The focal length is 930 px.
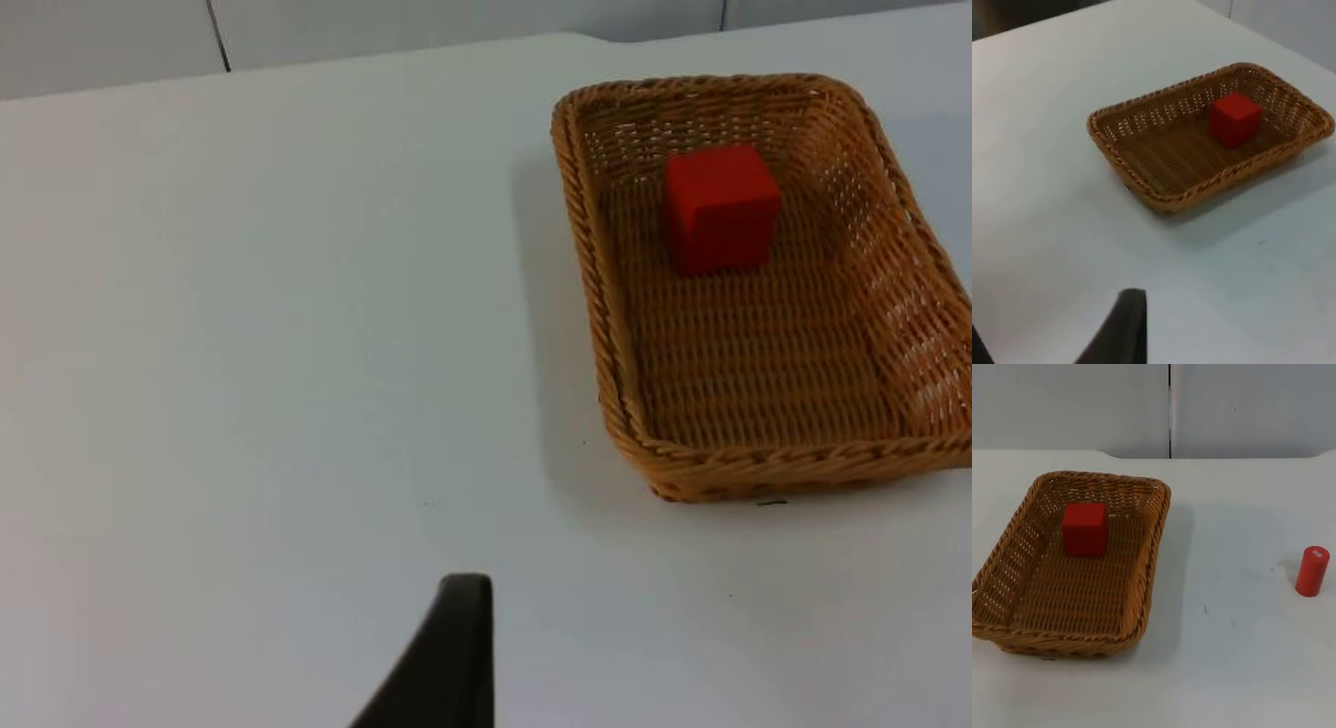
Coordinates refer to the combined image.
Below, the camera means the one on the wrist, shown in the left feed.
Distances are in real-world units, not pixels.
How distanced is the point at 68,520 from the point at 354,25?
42.3cm

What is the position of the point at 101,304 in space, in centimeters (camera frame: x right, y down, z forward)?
(-22.9, -4.5, 55.0)

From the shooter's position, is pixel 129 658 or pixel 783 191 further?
pixel 783 191

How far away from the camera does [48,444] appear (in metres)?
0.48

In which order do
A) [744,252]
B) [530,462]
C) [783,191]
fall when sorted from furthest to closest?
[783,191], [744,252], [530,462]

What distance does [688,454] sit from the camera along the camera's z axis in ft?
1.28

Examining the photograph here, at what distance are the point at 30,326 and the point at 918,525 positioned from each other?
0.48 metres

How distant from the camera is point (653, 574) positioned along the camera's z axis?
42.8 centimetres

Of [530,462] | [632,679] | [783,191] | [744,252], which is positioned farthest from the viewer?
[783,191]

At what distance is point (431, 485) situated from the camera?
46.2 cm

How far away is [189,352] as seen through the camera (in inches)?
20.62

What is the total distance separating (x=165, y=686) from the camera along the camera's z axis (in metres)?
0.40

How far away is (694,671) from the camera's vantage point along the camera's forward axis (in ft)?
1.31

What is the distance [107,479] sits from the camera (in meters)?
0.47

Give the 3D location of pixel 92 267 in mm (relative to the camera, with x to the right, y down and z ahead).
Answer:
(-242, -69, 571)

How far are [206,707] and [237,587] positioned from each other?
0.181ft

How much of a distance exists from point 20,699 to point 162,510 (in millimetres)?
100

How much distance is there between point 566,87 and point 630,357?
0.28m

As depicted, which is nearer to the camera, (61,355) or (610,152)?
(61,355)

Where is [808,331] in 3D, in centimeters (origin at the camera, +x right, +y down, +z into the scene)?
(17.0, -2.7, 50.3)

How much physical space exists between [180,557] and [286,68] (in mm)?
420

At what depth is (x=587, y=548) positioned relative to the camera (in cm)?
43.7

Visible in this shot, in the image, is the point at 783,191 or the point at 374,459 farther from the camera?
the point at 783,191
